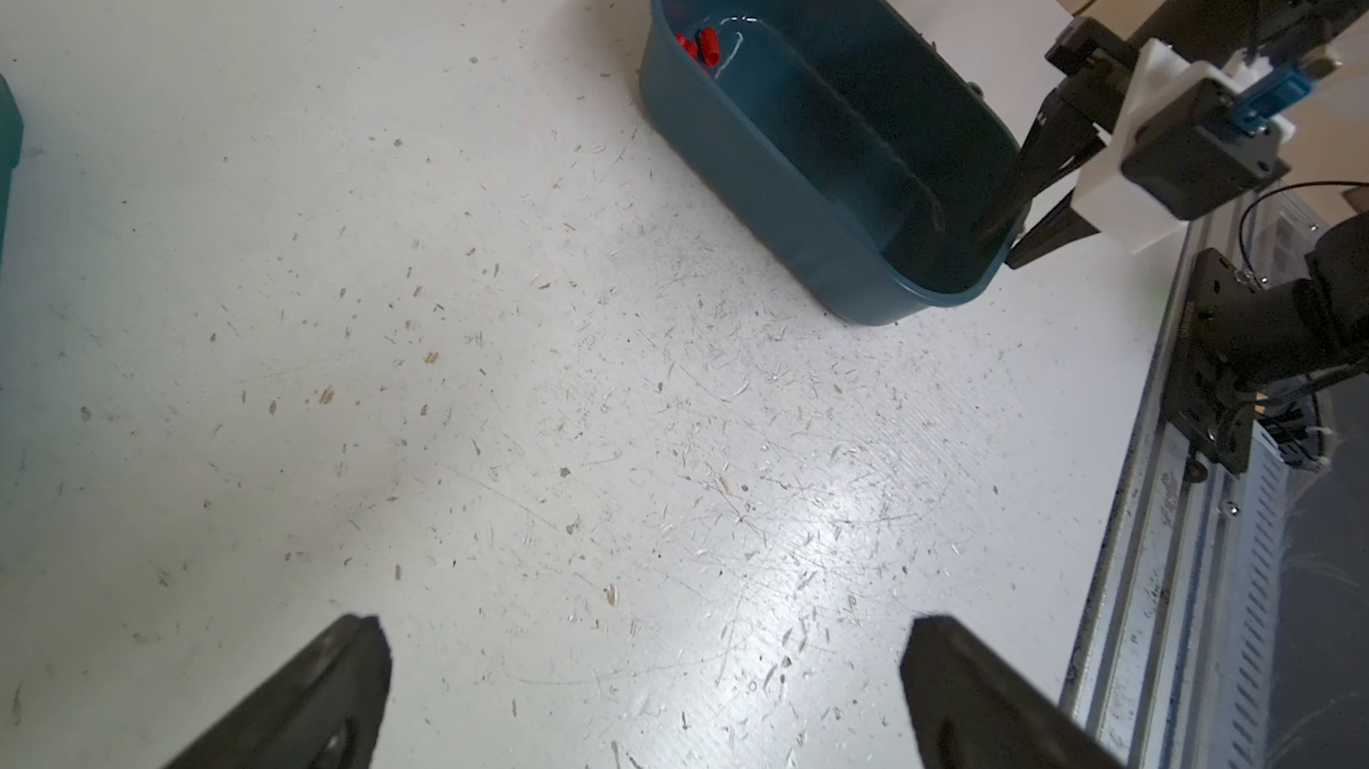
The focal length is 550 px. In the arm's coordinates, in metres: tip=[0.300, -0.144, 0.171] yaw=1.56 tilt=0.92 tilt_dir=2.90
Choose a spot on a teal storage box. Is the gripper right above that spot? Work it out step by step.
Teal storage box: at (834, 130)
Spot straight below the gripper: (541, 608)
Offset right in the picture: about 0.186 m
Offset up in the picture: about 0.287 m
Picture right, in the arm's axes = (cos(yaw), sin(yaw)) = (cos(1.56), sin(1.56)) = (0.011, 1.000)
Picture up, in the arm's axes = (-sin(yaw), cos(yaw)) = (-1.000, 0.011)
Move = offset right * picture right + offset up * picture up = 0.186 * (0.011, 1.000) + 0.287 * (-1.000, 0.011) = (-0.285, 0.189) m
Goal = tip + move = (0.300, -0.144) + (-0.285, 0.189) = (0.015, 0.045) m
Length of the move = sqrt((-0.285)^2 + 0.189^2) = 0.342 m
Lined up (within 0.02 m)? 0.342 >= 0.02, so no
